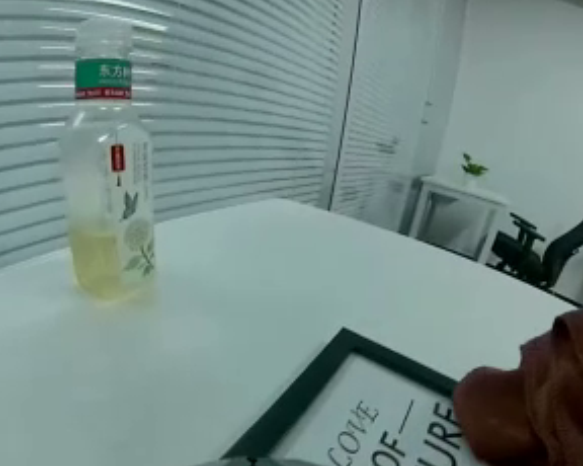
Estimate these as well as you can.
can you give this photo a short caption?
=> a half-empty drink bottle and a framed print sit on a white table in a room with blinds.
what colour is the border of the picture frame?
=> black
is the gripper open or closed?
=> can't tell, its jaws aren't clearly visible
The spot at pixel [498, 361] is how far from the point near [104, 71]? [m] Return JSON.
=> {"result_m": 0.366}
